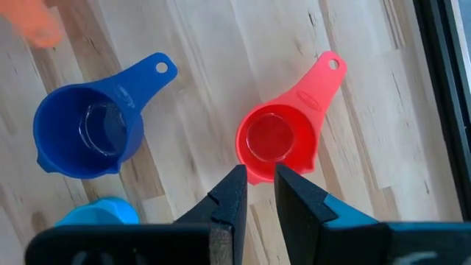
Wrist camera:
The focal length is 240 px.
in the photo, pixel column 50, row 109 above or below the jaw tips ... Above.
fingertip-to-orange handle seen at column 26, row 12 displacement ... 24cm to the left / 9cm up / 19cm forward.
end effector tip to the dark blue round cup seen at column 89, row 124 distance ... 23cm.
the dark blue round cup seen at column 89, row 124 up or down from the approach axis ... Down.
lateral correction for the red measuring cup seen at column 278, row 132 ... Right.
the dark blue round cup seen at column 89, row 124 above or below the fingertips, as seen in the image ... Above.
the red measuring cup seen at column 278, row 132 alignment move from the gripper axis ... 3cm to the right / 4cm down.
